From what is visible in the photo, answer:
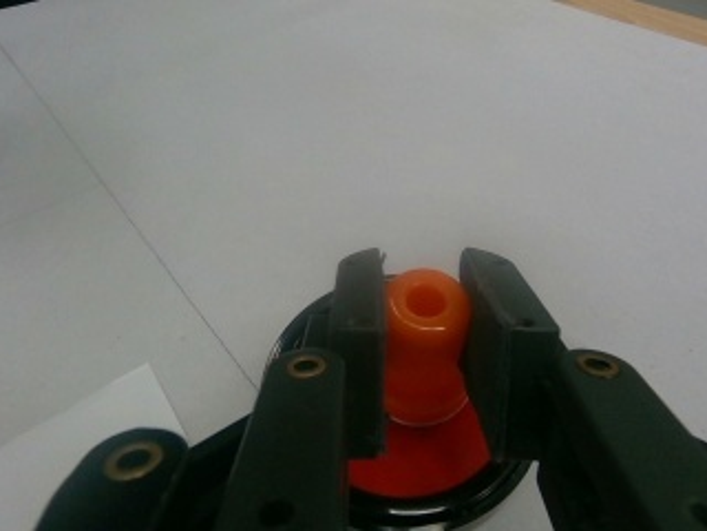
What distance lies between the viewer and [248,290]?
15.7 centimetres

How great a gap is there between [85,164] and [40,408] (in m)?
0.116

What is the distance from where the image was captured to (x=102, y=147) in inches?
8.62

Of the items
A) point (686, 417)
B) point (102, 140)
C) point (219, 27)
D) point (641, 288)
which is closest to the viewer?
point (686, 417)

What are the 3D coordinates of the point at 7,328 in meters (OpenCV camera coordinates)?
(-0.106, 0.019, 0.153)

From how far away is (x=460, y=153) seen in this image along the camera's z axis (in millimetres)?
200

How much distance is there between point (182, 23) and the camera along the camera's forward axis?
1.013ft

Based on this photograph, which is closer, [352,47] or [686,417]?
[686,417]

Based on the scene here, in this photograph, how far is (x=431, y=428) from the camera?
0.094 meters

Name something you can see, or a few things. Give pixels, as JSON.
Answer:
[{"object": "orange knob", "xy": [425, 321]}]

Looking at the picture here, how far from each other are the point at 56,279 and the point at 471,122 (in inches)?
6.93

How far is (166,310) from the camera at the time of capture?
15.3cm

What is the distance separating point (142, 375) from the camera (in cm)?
13.8

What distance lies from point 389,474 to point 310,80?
8.12 inches

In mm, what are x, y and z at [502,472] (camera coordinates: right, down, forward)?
(32, 44, 100)

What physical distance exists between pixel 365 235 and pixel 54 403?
0.344ft

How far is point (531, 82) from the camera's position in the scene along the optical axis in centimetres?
23.8

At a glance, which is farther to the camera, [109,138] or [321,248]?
[109,138]
